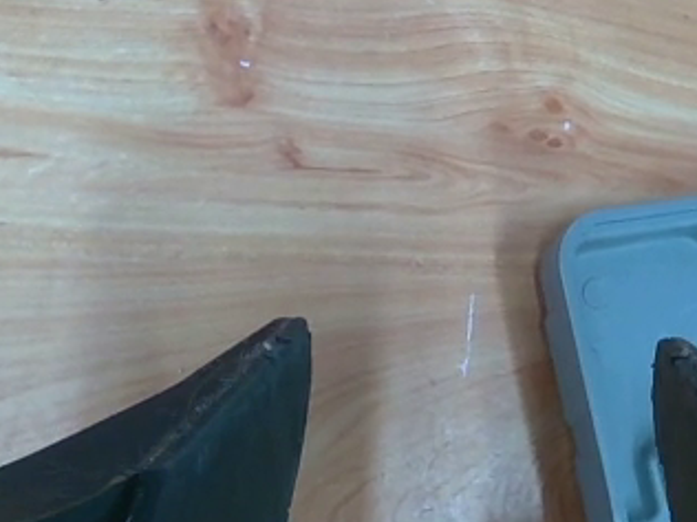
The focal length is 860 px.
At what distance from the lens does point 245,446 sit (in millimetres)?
116

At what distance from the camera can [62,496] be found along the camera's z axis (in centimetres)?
8.0

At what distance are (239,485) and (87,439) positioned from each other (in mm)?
22

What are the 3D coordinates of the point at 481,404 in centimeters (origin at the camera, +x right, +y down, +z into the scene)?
(3.5, 3.8, 22.5)

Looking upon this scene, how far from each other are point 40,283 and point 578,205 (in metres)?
0.14

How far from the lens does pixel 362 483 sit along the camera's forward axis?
0.706 feet

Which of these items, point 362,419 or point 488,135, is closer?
point 362,419

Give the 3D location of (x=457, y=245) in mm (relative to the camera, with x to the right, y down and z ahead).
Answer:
(30, -4, 232)

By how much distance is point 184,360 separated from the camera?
213 mm

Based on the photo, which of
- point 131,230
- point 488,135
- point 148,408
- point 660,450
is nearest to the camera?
point 148,408

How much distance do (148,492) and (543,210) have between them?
17.4cm

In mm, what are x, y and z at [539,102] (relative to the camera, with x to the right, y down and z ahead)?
(56, -46, 245)

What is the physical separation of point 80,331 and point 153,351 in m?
0.02

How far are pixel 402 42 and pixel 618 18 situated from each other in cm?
7.2

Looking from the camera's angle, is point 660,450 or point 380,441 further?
point 380,441

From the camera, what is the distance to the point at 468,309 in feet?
0.75

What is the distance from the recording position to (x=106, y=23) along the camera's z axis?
224 millimetres

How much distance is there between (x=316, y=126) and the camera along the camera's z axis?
0.23 metres

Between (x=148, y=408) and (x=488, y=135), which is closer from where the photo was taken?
(x=148, y=408)

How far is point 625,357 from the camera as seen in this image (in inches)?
9.05

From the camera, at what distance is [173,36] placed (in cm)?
22.7

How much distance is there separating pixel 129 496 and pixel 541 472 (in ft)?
0.53

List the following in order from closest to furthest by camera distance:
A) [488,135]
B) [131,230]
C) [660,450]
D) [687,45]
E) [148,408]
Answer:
1. [148,408]
2. [660,450]
3. [131,230]
4. [488,135]
5. [687,45]
